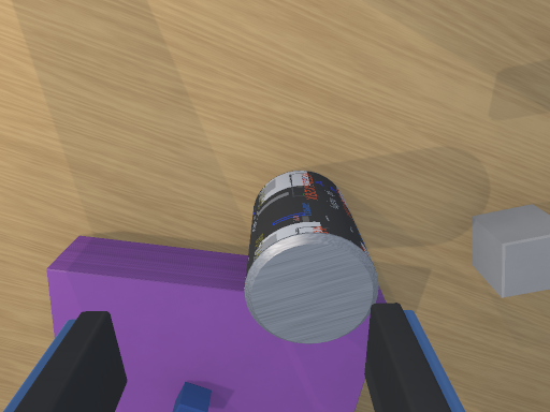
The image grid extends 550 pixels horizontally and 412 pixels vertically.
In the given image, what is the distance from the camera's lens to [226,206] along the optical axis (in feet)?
1.001

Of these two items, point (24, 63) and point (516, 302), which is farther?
point (516, 302)

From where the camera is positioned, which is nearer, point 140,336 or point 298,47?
point 298,47

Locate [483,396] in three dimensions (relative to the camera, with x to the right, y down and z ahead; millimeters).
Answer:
(216, 197, 393)

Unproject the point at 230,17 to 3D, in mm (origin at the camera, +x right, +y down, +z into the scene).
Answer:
(-29, -124, 250)

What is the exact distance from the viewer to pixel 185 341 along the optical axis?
295mm

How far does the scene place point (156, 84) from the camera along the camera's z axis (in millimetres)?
267

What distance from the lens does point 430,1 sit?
9.74 inches

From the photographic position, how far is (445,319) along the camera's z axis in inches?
13.87

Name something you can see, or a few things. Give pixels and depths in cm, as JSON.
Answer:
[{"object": "can", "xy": [307, 262], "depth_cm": 19.8}, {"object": "block", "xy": [512, 249], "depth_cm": 26.7}, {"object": "box", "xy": [200, 330], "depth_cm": 29.1}, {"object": "cube", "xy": [192, 399], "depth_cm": 29.9}]

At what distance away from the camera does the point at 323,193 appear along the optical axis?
251 millimetres

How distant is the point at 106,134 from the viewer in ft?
0.922

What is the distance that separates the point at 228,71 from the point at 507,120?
20.6cm

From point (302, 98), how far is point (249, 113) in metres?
0.039

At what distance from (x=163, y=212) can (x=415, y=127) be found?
205 millimetres

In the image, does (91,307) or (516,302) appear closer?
(91,307)

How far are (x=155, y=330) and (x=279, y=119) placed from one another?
0.185 m

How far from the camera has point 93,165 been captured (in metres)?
0.291
